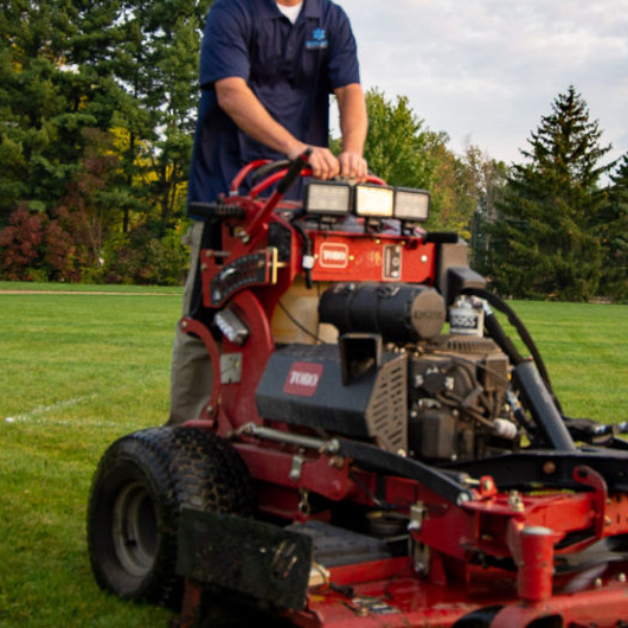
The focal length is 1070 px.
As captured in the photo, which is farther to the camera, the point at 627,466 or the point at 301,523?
the point at 301,523

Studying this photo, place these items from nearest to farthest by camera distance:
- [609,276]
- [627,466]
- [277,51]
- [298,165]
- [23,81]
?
1. [627,466]
2. [298,165]
3. [277,51]
4. [23,81]
5. [609,276]

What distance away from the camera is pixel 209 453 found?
13.9 ft

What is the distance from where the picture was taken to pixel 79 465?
724cm

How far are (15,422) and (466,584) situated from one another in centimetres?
596

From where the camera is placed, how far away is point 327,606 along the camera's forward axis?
133 inches

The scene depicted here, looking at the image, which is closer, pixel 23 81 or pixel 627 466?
pixel 627 466

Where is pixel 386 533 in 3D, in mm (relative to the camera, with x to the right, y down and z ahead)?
(276, 827, 4073)

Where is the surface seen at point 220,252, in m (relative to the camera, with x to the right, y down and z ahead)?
(-0.41, -0.27, 4.73)

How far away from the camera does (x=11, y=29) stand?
1912 inches

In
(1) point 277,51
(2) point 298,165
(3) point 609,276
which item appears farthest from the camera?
(3) point 609,276

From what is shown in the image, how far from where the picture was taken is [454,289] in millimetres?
4519

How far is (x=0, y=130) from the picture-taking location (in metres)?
47.0

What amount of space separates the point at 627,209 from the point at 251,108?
54.8 meters

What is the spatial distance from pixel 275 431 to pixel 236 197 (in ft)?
3.42

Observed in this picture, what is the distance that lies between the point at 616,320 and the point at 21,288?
2109cm

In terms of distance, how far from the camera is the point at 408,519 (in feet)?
12.9

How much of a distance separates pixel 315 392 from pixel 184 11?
5000 centimetres

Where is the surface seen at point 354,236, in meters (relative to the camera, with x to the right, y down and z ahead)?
(0.16, -0.31, 4.30)

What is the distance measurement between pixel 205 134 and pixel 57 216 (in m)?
45.1

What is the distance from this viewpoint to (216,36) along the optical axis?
465cm

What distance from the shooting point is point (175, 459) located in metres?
4.18
